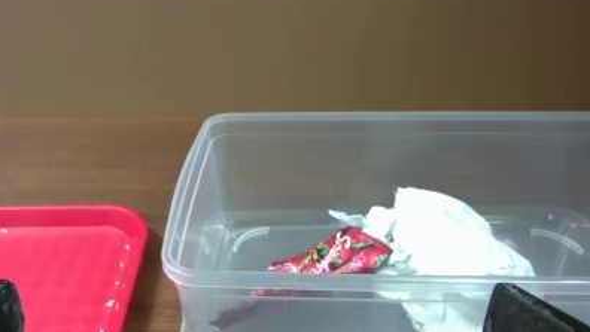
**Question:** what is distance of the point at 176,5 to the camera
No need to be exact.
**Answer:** approximately 22 inches

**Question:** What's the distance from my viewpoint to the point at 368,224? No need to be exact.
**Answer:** approximately 16 inches

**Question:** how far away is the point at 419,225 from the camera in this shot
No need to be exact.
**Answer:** approximately 13 inches

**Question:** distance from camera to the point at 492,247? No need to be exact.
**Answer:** approximately 12 inches

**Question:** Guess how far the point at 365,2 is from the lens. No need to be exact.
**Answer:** approximately 22 inches

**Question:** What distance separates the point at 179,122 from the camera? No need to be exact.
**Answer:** approximately 24 inches

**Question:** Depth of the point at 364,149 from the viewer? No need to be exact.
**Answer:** approximately 15 inches

